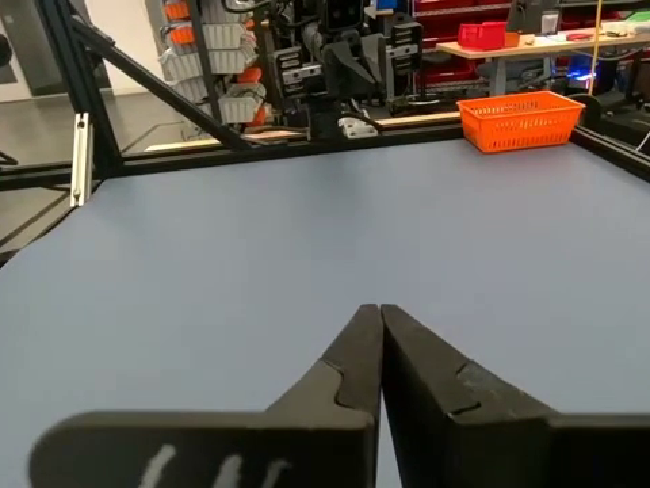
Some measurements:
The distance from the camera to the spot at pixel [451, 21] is 392.9 cm.
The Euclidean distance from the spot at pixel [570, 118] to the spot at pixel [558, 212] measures 22.8 cm.
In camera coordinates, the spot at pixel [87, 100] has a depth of 66.2 cm.
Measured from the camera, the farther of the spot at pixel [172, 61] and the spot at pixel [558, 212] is the spot at pixel [172, 61].
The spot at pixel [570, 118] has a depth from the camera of 60.4 cm.
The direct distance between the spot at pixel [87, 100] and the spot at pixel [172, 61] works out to 213.3 cm.
